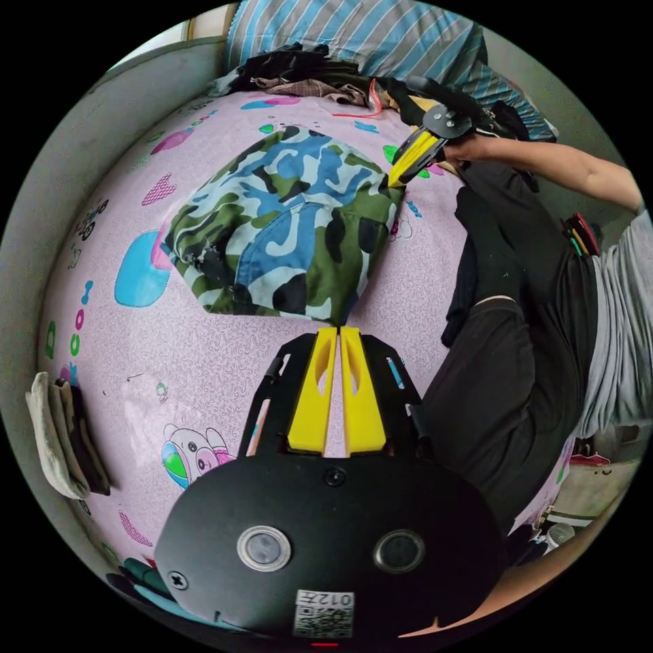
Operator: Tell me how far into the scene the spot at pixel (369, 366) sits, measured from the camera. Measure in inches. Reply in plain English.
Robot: The spot at pixel (369, 366) appears at a camera distance of 3.6 in.
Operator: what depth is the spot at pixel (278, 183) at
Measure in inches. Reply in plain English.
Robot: The spot at pixel (278, 183) sits 8.9 in from the camera.
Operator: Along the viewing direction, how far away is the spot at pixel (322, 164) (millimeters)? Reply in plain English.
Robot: Measured from the camera, the spot at pixel (322, 164) is 239 mm away.
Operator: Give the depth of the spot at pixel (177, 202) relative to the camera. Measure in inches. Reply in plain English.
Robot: The z-distance from the camera to the spot at pixel (177, 202) is 9.6 in.
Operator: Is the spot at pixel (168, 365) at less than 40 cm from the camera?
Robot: Yep
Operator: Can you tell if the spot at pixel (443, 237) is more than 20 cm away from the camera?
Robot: Yep
